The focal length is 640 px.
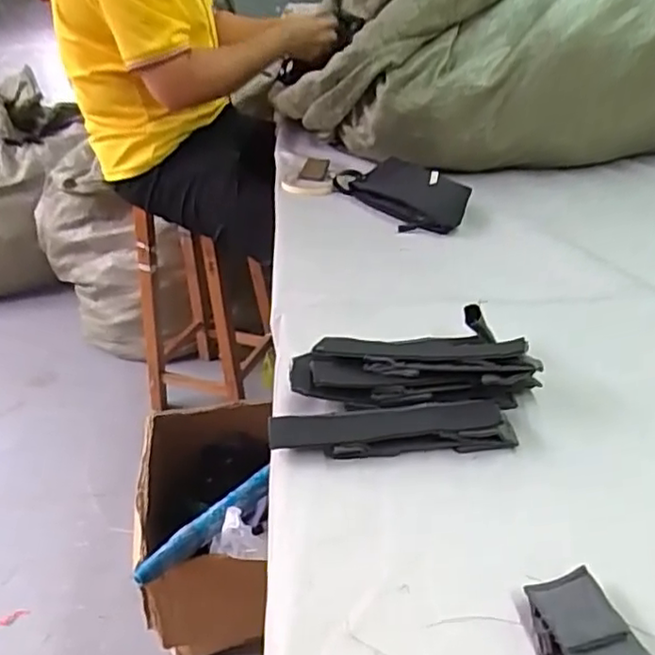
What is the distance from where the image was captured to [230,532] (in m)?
0.946

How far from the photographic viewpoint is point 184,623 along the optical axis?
104.4 cm

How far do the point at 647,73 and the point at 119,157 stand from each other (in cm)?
95.0

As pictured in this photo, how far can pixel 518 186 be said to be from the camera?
3.369 feet

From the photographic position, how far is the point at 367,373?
55.4 centimetres

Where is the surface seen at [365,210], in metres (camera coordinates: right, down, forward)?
(0.056, -0.162, 0.946)

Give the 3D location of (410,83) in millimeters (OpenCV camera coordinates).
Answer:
(124, -348, 986)

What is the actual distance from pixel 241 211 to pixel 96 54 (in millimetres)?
380

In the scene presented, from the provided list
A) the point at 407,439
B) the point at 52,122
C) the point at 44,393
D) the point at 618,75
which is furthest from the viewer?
the point at 52,122

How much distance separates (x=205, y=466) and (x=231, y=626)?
1.309 ft

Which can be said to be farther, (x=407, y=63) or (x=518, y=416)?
(x=407, y=63)

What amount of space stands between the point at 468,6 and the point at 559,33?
0.145 m

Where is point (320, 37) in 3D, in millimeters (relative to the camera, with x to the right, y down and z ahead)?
(-7, -563, 1368)

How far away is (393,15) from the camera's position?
0.988 meters

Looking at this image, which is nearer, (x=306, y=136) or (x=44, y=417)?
(x=306, y=136)

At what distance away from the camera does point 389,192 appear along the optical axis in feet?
3.120

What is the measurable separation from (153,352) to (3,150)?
1127mm

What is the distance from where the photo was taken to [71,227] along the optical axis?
6.189 feet

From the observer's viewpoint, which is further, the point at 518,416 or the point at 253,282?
the point at 253,282

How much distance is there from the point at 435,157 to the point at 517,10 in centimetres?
31.7

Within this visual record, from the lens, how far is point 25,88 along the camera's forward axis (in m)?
2.356

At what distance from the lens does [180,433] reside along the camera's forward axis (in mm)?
1381

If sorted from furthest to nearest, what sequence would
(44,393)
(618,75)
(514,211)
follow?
(44,393), (618,75), (514,211)
